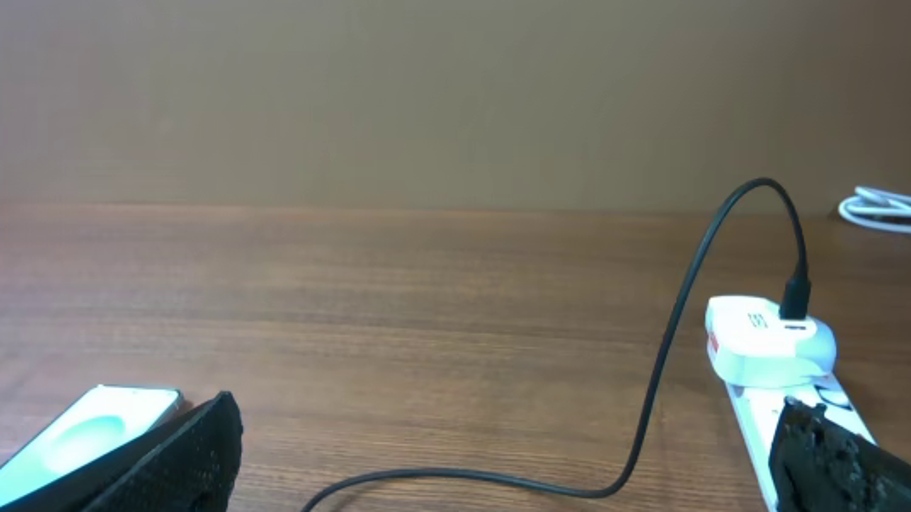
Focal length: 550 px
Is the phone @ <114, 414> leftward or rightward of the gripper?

left

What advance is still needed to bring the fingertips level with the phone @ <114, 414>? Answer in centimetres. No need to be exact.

19 centimetres

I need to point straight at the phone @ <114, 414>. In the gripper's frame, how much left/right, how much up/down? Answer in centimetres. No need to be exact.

left 25 centimetres, then down 18 centimetres

